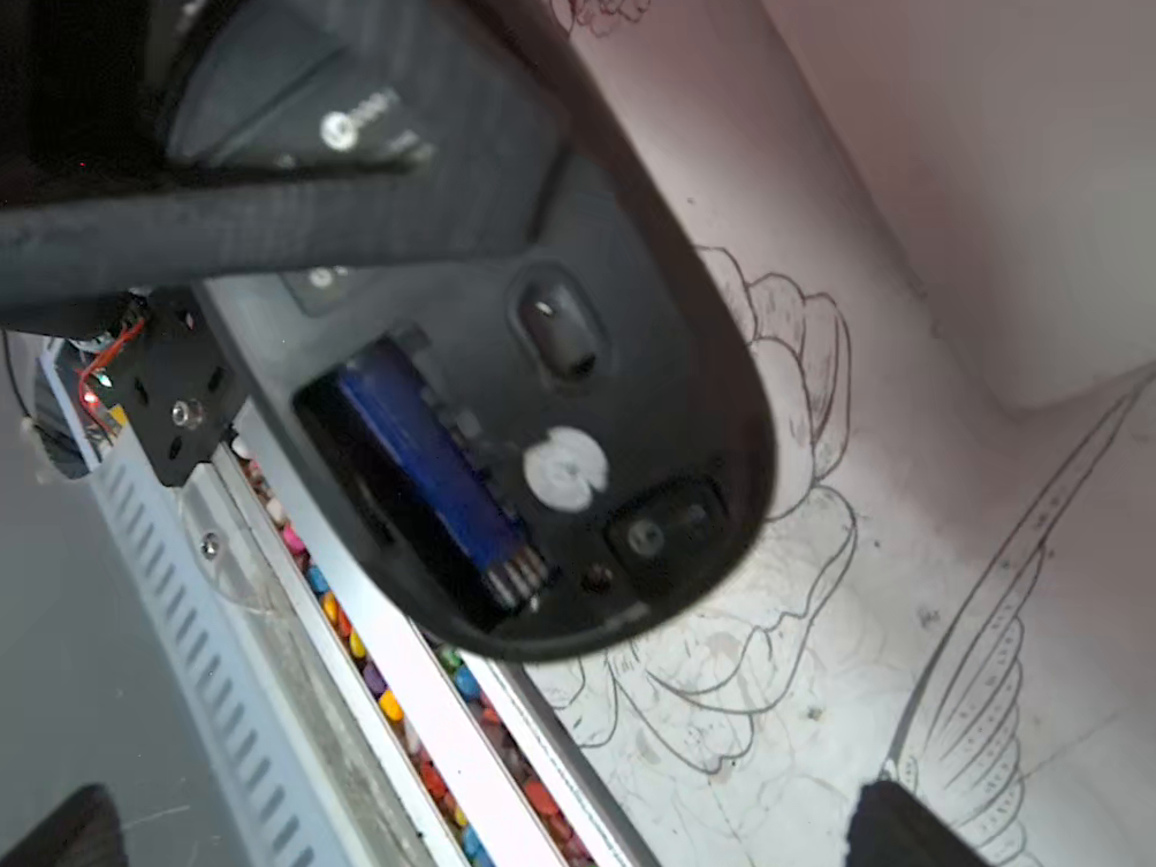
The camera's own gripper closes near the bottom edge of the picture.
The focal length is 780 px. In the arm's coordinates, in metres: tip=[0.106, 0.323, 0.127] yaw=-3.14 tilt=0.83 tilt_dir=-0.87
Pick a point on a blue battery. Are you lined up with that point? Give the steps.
Blue battery: at (428, 477)
Going straight down, the gripper lands at: (770, 670)
Offset right in the image ~ -0.006 m
Offset up in the image ~ 0.041 m
Image right, in the arm's axes = (cos(yaw), sin(yaw)) = (cos(-3.14), sin(-3.14)) = (-1.000, -0.002)
Image up, in the arm's axes = (-sin(yaw), cos(yaw)) = (0.002, -1.000)
Move = offset right * image right + offset up * image up = -0.006 * (-1.000, -0.002) + 0.041 * (0.002, -1.000) = (0.006, -0.041) m
New position = tip + move = (0.106, 0.323) + (0.006, -0.041) = (0.112, 0.282) m
Distance to move = sqrt(0.006**2 + (-0.041)**2) = 0.041 m
Lined up (within 0.02 m)? 0.041 >= 0.02, so no
